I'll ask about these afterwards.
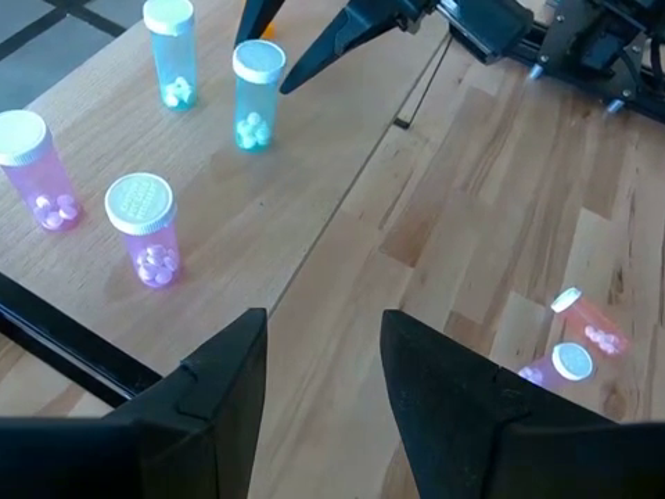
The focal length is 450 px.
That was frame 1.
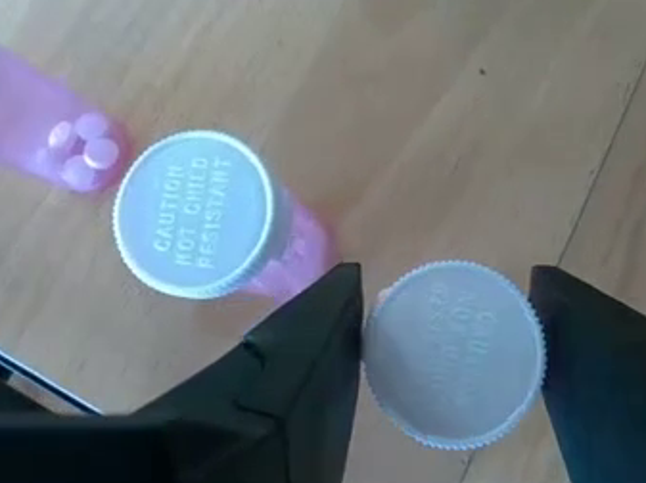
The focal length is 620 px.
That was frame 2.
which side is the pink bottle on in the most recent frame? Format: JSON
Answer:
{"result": "right"}
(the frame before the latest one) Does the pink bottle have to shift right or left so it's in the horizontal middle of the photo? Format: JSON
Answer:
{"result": "right"}
